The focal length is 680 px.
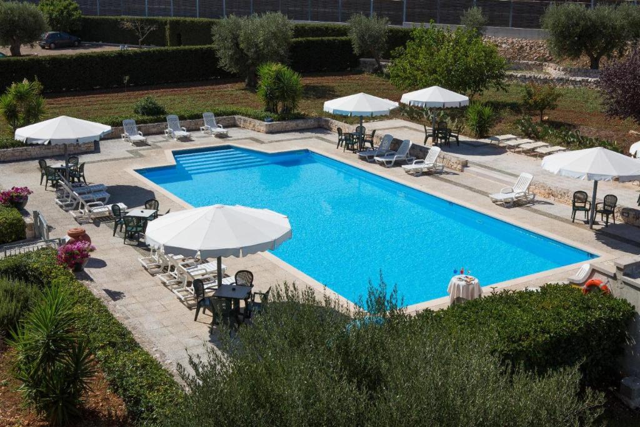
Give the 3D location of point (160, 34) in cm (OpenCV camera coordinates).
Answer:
(-1254, -1409, 5391)

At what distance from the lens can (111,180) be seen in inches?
859

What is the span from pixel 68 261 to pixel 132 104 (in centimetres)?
1909

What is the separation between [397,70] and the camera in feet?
97.5

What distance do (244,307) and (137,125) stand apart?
17.0m

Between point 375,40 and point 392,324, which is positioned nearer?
point 392,324

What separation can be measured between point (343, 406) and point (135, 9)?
5872 cm

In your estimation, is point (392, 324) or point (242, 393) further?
point (392, 324)

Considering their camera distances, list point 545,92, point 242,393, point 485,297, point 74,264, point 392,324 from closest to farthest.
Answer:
point 242,393, point 392,324, point 485,297, point 74,264, point 545,92

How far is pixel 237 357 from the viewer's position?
7207mm

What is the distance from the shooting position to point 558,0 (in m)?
43.5

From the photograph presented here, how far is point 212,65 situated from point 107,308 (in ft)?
90.5

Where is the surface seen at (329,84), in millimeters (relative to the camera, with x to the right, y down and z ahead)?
(526, -7023, 37125)

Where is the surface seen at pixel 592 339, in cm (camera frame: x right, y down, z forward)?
(405, 187, 1019)

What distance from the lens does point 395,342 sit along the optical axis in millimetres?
7262

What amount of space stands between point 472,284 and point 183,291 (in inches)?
223

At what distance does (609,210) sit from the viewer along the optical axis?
17578 mm

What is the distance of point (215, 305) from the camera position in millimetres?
12102

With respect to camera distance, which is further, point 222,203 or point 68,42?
point 68,42

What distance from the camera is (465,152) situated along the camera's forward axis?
24.6 meters

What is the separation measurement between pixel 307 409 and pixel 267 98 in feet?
78.3

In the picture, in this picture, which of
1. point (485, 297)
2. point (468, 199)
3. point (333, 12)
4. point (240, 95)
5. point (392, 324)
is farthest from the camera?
point (333, 12)

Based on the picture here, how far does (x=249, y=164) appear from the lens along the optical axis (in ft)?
83.5
